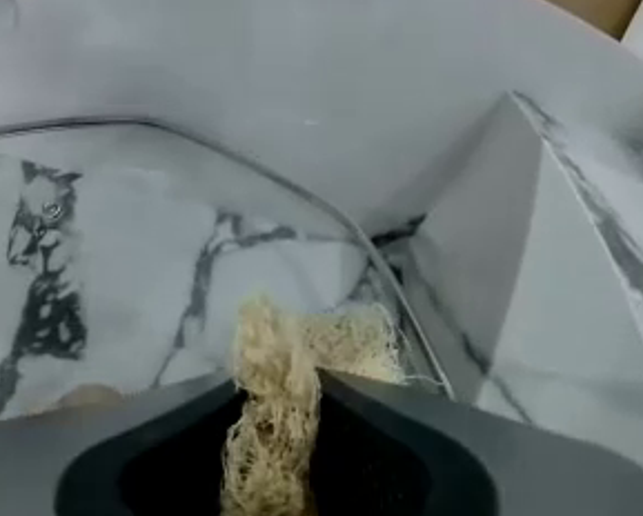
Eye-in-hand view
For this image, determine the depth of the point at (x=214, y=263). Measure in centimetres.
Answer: 19.4 centimetres.
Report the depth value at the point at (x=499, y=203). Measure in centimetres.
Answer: 13.2 centimetres.
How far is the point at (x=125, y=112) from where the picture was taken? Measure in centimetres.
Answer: 15.5 centimetres.
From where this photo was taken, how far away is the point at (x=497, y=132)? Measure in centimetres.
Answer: 13.8 centimetres.
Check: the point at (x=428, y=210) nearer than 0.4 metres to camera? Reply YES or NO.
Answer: YES.
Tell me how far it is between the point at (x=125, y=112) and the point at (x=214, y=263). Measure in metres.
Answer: 0.101 metres.
